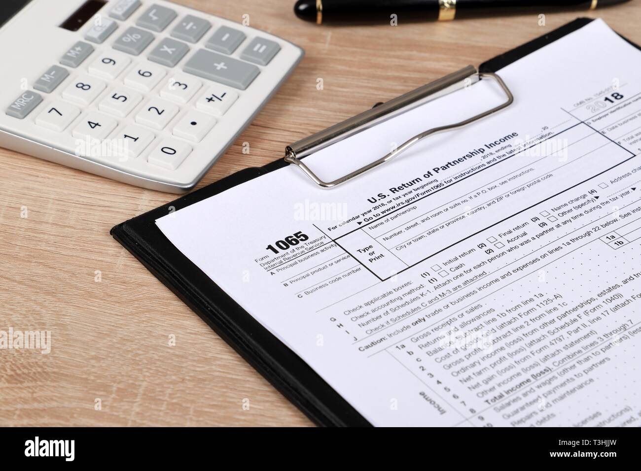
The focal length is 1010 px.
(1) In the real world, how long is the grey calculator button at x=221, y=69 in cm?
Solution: 3.7 centimetres or so.
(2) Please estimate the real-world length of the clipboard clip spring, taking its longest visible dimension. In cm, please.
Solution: Around 11.4 centimetres, longest side.
